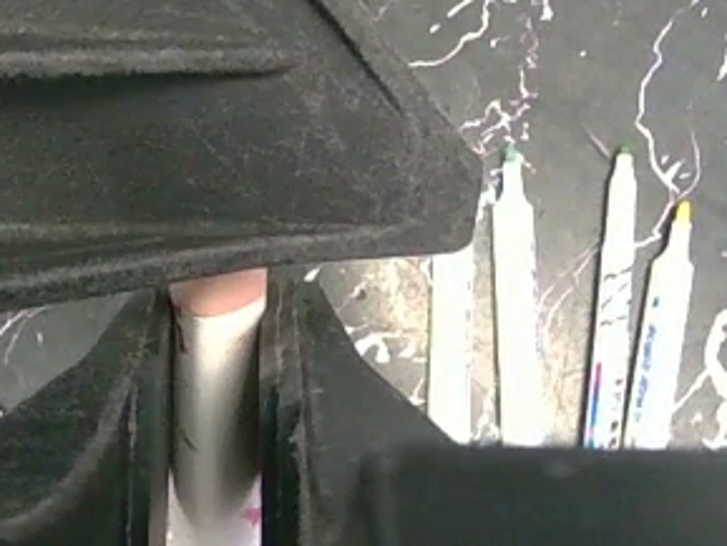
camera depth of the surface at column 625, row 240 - 12.7 inches.
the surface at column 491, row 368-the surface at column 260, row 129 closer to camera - The surface at column 260, row 129.
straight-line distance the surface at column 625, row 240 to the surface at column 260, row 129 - 9.2 inches.
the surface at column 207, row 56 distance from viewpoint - 3.9 inches.
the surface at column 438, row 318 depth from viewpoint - 12.7 inches.
